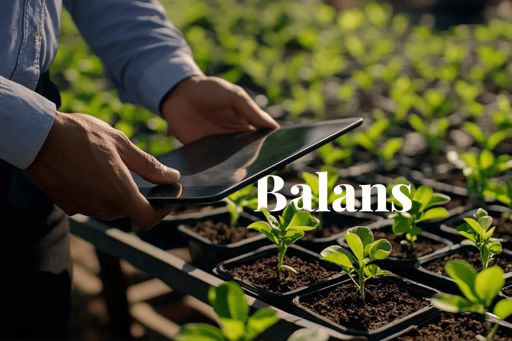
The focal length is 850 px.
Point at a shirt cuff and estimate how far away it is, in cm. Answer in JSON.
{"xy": [166, 77], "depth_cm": 94.5}
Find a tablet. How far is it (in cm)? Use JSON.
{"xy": [237, 160], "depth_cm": 79.4}
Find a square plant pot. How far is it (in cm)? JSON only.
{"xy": [268, 274], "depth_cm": 81.0}
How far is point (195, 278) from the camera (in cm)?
78.9
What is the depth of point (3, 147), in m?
0.71
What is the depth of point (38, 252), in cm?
89.1
